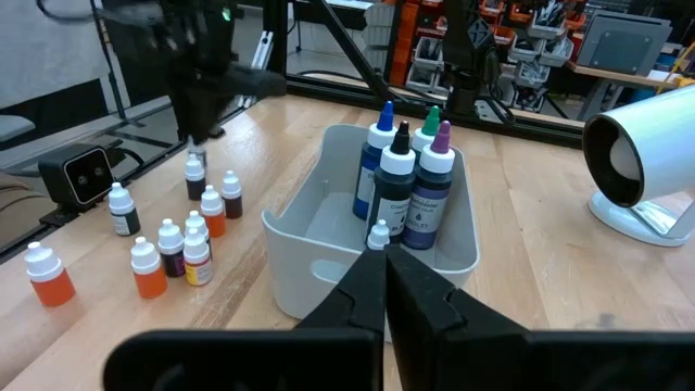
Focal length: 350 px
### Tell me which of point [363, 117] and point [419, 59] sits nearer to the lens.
Point [363, 117] is nearer.

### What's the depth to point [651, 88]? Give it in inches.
70.0 inches, roughly.

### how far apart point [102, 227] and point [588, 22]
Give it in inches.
Looks like 87.2 inches.

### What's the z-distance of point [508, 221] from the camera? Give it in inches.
Around 15.6 inches.

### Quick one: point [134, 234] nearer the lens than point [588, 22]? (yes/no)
Yes.

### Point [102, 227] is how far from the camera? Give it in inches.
That's 12.3 inches.

